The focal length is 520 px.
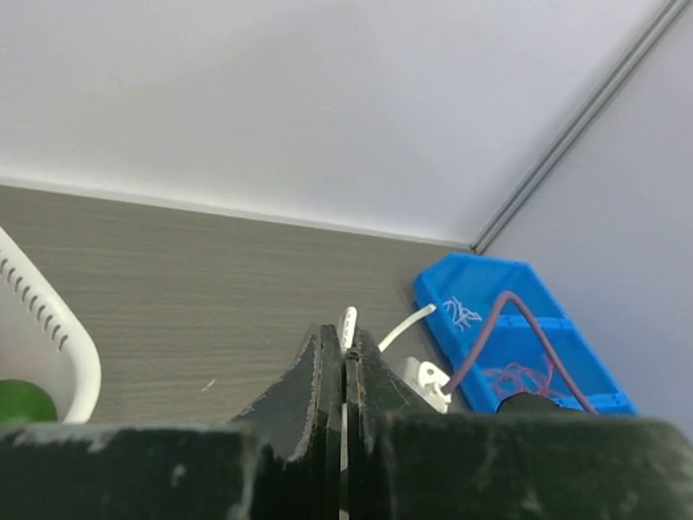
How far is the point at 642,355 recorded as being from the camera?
89.5cm

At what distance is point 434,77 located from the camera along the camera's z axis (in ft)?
2.815

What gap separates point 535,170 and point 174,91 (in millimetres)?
741

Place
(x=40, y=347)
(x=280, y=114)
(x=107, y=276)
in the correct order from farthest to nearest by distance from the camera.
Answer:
(x=280, y=114) → (x=107, y=276) → (x=40, y=347)

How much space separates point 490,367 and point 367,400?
840 millimetres

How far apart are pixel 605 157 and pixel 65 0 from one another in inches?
36.03

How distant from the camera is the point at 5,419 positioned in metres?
0.397

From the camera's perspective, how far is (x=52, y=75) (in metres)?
0.659

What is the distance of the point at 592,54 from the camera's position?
36.91 inches

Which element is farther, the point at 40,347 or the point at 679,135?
the point at 679,135

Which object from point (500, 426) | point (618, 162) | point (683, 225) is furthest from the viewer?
point (618, 162)

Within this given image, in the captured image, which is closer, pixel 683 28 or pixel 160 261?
pixel 160 261

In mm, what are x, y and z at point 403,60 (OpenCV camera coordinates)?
(89, -312, 816)

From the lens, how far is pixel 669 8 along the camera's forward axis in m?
0.903

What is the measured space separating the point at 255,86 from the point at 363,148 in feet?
0.750

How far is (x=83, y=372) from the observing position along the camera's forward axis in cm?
40.0

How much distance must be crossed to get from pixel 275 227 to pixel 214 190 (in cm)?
11.8

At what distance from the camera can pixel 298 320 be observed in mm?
765

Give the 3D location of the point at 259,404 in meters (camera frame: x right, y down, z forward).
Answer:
(-0.015, 0.025, 0.091)

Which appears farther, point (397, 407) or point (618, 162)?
point (618, 162)

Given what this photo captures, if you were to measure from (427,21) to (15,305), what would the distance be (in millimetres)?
660

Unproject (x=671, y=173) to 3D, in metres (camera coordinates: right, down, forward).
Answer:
(0.563, -0.150, 0.888)

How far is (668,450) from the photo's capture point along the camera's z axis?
0.033m
